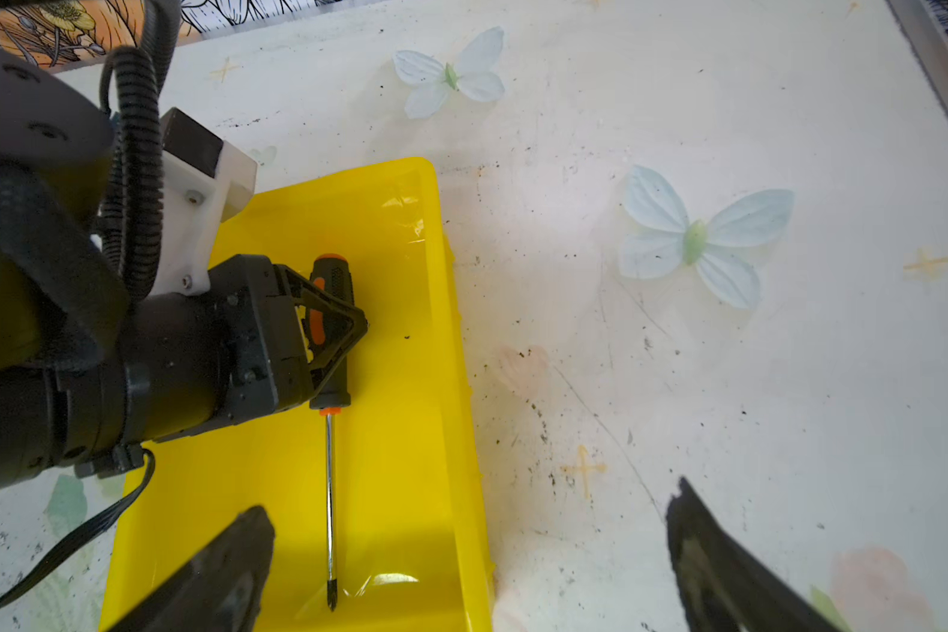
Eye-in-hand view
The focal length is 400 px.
Prompt: What's the straight-line gap from fingertip to the screwdriver at pixel (331, 275)? (Unit: centimetres)
Response: 20.5

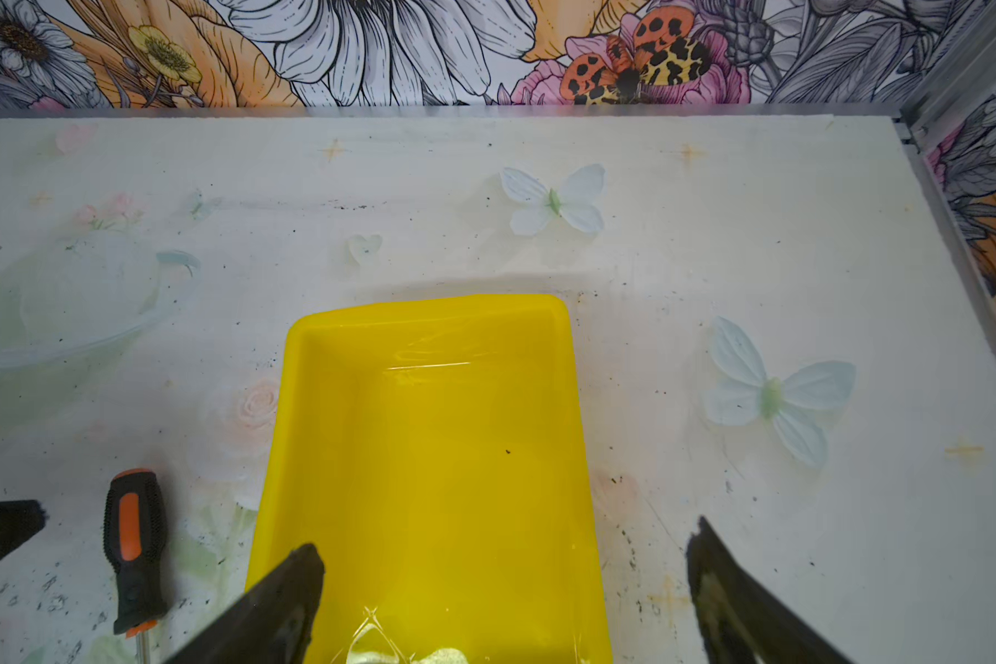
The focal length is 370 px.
Prompt: What's the straight-line gap from fingertip to the screwdriver at pixel (133, 529)? (Unit: centimetres)
Response: 30.2

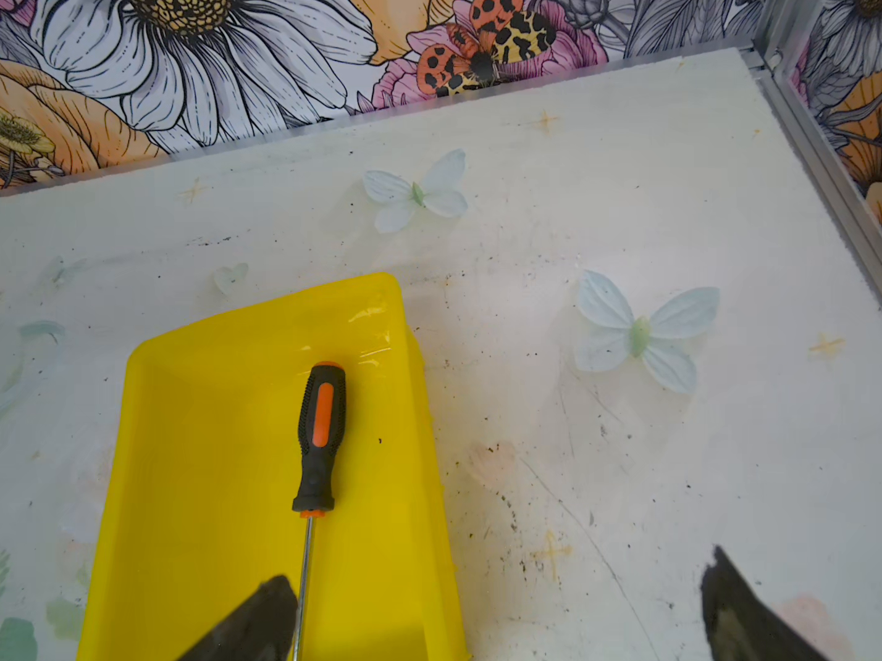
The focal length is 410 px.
Prompt: What's the straight-line gap from fingertip to the thin silver shaft at pixel (310, 518)? (Unit: centimetres)
Response: 22.8

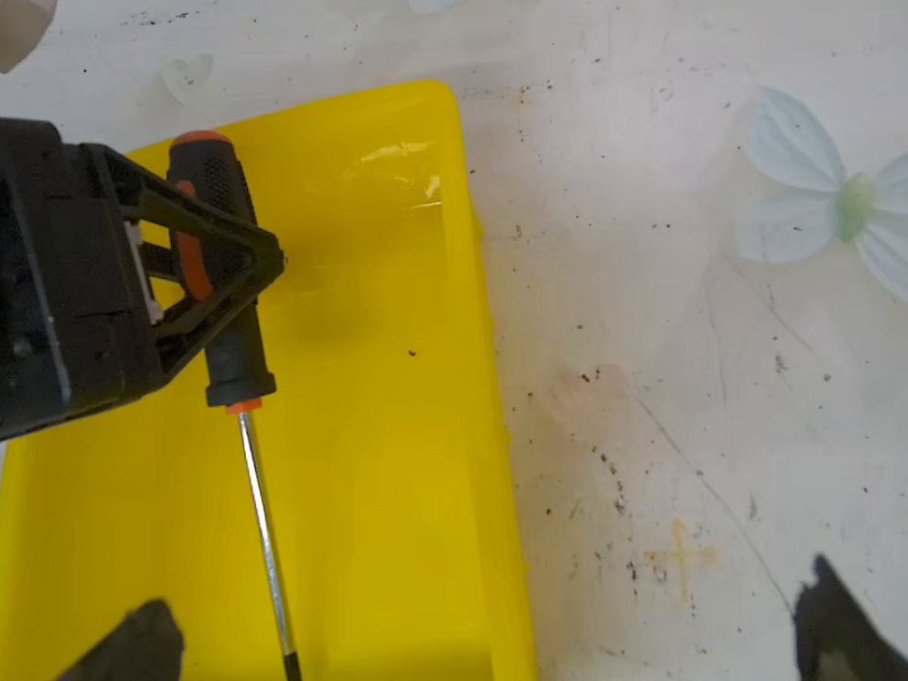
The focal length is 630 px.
Prompt: What's the straight-line gap from fingertip to the screwdriver at pixel (202, 159)? (Unit: centimetres)
Response: 19.2

